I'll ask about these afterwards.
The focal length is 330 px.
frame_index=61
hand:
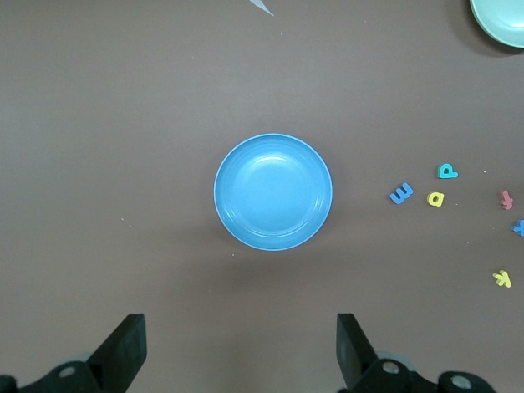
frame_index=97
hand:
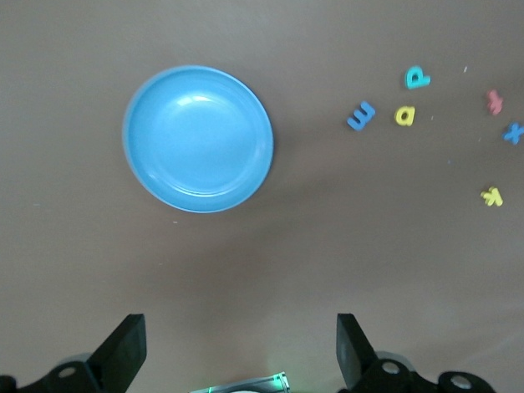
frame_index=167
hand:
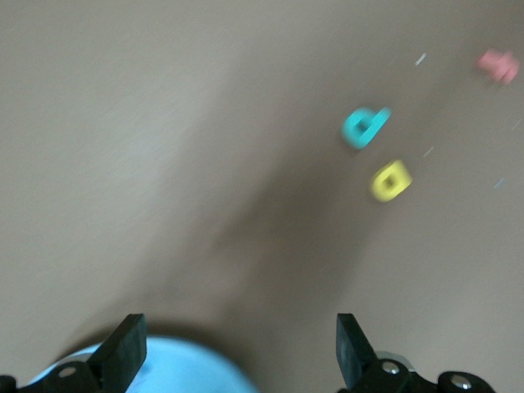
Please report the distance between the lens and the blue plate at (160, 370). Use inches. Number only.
9.9
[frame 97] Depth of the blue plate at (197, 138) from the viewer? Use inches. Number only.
17.7
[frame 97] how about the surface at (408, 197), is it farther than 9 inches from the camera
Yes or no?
Yes.
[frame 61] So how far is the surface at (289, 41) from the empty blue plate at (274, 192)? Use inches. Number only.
9.7
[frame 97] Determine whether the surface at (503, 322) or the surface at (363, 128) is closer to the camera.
surface at (363, 128)
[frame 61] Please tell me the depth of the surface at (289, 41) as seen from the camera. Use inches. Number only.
20.7
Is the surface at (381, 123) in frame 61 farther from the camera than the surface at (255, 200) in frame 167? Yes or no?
Yes.
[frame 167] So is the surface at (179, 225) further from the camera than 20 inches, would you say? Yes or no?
No.
